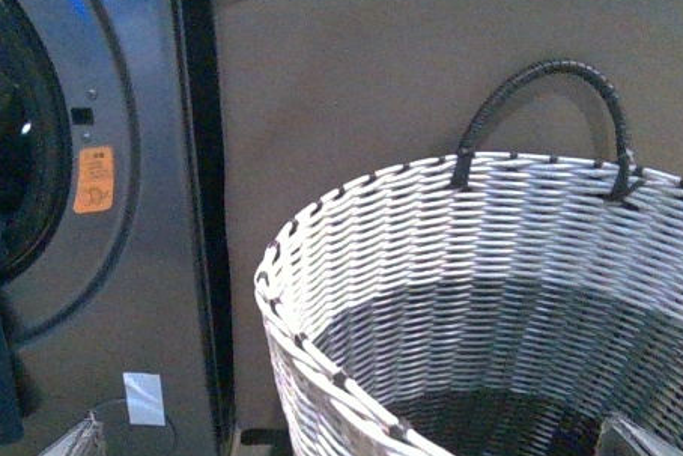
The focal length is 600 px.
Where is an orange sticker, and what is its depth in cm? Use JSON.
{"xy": [97, 161], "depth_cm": 46.4}
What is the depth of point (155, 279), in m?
0.513
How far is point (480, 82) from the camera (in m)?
0.411
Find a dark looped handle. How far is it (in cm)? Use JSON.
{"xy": [575, 68], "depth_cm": 39.8}
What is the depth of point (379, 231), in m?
0.392
